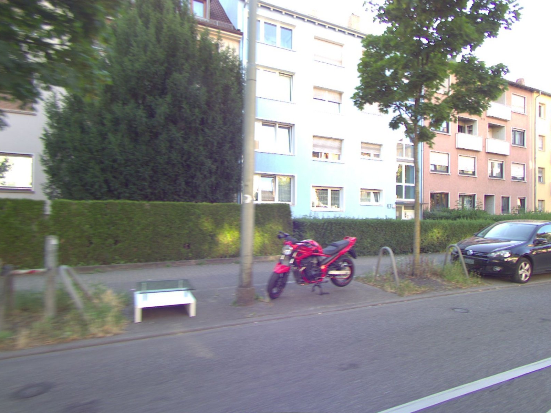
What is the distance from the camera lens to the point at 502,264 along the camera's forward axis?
7.98 m

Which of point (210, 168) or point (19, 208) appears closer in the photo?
point (19, 208)

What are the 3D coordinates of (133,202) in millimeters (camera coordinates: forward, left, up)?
(9351, 3815, 98)

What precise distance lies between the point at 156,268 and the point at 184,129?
4.47 meters

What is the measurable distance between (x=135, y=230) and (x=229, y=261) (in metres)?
2.62

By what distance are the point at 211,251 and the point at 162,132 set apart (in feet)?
12.4

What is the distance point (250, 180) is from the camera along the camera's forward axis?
5.84 metres

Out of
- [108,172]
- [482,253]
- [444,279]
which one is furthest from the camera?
[108,172]

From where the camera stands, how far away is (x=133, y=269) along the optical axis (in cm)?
853

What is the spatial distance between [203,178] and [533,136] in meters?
31.0

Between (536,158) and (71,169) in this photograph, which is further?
(536,158)

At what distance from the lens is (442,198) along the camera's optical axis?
2537 cm

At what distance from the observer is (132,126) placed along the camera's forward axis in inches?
417

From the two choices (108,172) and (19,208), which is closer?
(19,208)

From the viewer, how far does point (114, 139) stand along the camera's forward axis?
32.6 feet

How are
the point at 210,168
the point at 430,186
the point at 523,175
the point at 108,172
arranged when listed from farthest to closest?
1. the point at 523,175
2. the point at 430,186
3. the point at 210,168
4. the point at 108,172

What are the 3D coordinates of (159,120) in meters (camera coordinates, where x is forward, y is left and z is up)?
(10.78, 3.60, 2.56)

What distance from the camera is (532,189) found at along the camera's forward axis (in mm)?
28442

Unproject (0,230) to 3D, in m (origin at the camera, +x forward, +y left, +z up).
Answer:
(7.98, 6.21, -0.53)

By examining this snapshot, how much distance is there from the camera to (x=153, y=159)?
1056cm

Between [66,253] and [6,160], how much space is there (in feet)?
27.9

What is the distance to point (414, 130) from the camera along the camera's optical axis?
7.74 meters

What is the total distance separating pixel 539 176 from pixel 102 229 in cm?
3489
